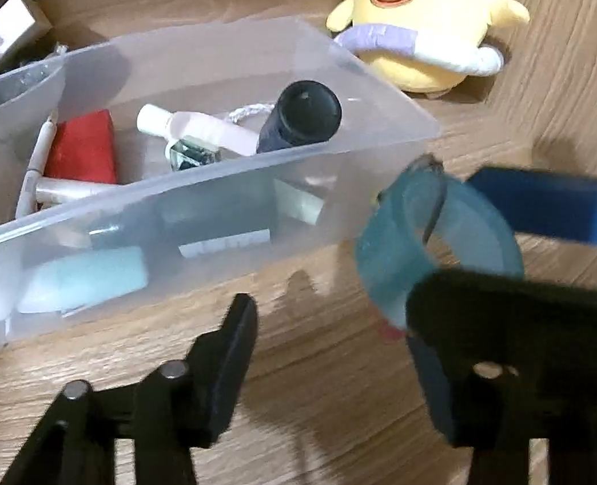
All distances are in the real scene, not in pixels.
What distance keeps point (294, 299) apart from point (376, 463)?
8.7 cm

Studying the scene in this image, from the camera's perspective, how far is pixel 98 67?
0.188m

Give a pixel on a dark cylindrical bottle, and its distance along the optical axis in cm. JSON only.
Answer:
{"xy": [301, 118], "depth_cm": 12.5}

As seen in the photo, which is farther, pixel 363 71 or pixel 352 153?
pixel 363 71

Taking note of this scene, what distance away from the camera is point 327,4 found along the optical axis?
330mm

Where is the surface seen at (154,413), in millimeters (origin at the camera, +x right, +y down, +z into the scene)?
(-31, 37, 64)

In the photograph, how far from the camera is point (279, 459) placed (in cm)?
12.3

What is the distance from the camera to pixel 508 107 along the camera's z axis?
0.312 meters

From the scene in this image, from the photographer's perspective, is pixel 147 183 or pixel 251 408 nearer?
pixel 147 183

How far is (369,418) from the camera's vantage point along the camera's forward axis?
13.6 cm

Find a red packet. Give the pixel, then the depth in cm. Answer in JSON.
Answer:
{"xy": [83, 146], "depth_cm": 18.5}

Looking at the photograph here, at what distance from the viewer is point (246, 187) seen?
12.5cm

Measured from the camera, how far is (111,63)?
191 mm

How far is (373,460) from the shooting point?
0.407 ft

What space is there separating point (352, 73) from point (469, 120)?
0.596 feet

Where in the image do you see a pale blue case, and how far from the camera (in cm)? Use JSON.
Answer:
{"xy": [86, 278], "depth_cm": 12.4}

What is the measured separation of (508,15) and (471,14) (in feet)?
0.116

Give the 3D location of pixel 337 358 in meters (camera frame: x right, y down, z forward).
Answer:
(0.017, 0.053, 0.153)

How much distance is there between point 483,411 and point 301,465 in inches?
3.55

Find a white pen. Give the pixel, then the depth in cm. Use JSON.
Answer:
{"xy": [35, 163], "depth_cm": 16.2}
